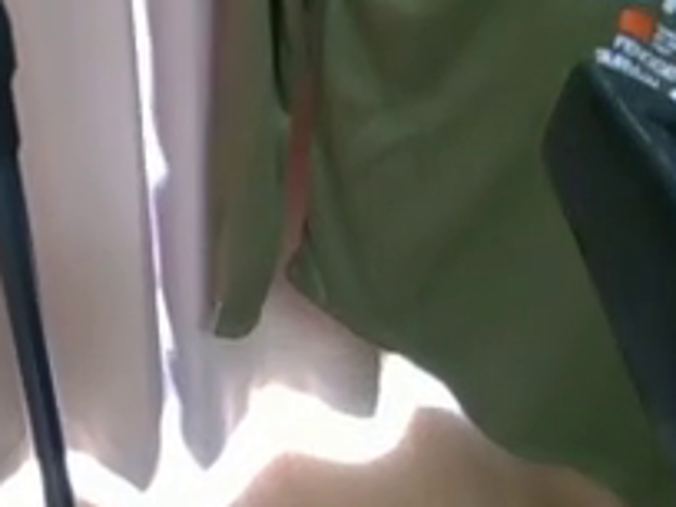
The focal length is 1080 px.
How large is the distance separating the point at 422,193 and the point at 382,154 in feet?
0.097

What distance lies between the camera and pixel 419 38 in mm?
524

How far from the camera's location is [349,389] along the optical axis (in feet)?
3.674

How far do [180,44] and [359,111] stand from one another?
17.9 cm

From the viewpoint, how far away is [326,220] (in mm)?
662

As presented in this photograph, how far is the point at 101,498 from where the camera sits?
1088 mm

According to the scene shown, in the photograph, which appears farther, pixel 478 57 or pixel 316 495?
pixel 316 495

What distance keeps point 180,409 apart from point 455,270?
0.452 metres

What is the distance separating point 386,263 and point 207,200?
0.193 metres

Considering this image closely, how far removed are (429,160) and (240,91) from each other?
0.110 meters

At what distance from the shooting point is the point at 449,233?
609 mm

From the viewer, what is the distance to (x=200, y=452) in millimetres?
1071

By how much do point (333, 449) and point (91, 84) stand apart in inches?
23.35

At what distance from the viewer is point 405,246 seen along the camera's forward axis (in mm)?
633

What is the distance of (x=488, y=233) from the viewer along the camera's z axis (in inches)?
23.61

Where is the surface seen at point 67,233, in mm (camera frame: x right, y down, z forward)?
(-204, -15, 805)

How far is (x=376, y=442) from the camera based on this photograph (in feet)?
3.952

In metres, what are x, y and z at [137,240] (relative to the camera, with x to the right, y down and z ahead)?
(-0.155, -0.011, 0.833)

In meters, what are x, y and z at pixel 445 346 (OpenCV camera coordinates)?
(0.059, 0.053, 0.674)
